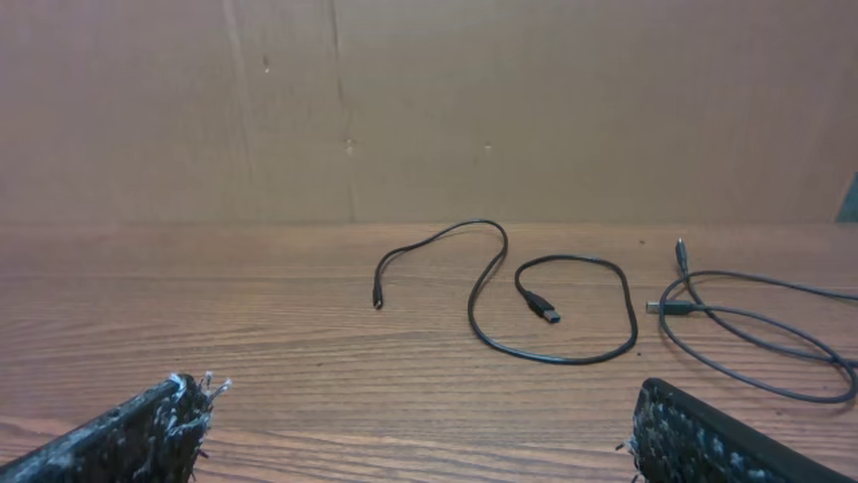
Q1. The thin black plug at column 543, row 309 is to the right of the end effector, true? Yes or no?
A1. Yes.

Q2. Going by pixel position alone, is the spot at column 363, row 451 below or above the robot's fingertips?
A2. Below.

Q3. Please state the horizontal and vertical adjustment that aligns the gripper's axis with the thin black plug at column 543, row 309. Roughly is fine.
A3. 4 in to the right, 6 in down.

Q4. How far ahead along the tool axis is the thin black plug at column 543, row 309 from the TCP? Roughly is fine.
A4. 11 in.

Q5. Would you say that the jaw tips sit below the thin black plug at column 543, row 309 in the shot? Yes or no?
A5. Yes.

